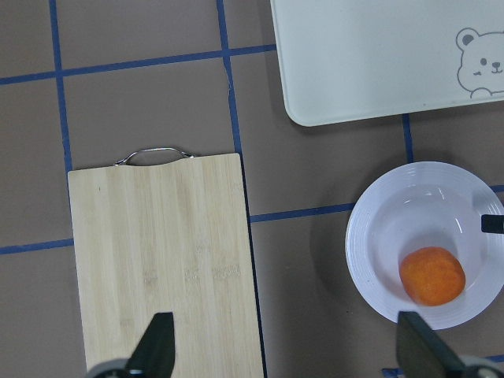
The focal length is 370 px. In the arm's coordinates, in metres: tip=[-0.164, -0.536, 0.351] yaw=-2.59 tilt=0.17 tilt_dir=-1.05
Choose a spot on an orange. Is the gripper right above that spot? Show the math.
Orange: pixel (433, 276)
Going straight down, the gripper lands at: (264, 245)
Error right in the image ≈ 0.205 m
Error up in the image ≈ -0.036 m
Image right, in the arm's axes = (cos(yaw), sin(yaw)) = (cos(-2.59), sin(-2.59)) = (-0.852, -0.524)
Image up, in the arm's axes = (-sin(yaw), cos(yaw)) = (0.524, -0.852)
Move = error right × image right + error up × image up = 0.205 × (-0.852, -0.524) + (-0.036) × (0.524, -0.852) = (-0.194, -0.077) m
Target = tip + move = (-0.164, -0.536) + (-0.194, -0.077) = (-0.358, -0.613) m
Distance to move = √((-0.194)² + (-0.077)²) = 0.209 m
Lined up (within 0.02 m)? 0.209 ≥ 0.02, so no
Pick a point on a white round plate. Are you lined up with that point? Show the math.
White round plate: pixel (426, 204)
Going straight down, the gripper lands at: (264, 245)
Error right in the image ≈ 0.224 m
Error up in the image ≈ 0.053 m
Image right, in the arm's axes = (cos(yaw), sin(yaw)) = (cos(-2.59), sin(-2.59)) = (-0.852, -0.524)
Image up, in the arm's axes = (-sin(yaw), cos(yaw)) = (0.524, -0.852)
Move = error right × image right + error up × image up = 0.224 × (-0.852, -0.524) + 0.053 × (0.524, -0.852) = (-0.163, -0.163) m
Target = tip + move = (-0.164, -0.536) + (-0.163, -0.163) = (-0.327, -0.699) m
Distance to move = √((-0.163)² + (-0.163)²) = 0.231 m
Lined up (within 0.02 m)? 0.231 ≥ 0.02, so no
